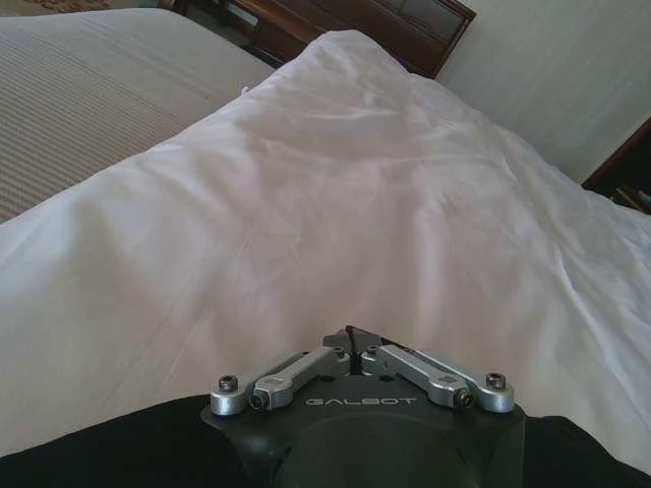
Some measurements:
Checking: how far is point (x=499, y=112) from point (x=347, y=237) in cm? Answer in JSON. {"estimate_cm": 296.5}
If you stretched a string from point (x=41, y=263) straight to point (x=447, y=17), how long would it be in cm? Answer in JSON. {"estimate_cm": 252.4}
distance camera point (x=18, y=277)
(Unit: cm) Answer in JSON. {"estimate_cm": 15.5}
dist point (x=487, y=75) to point (x=249, y=123) in cm? Answer in JSON. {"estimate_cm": 283.5}
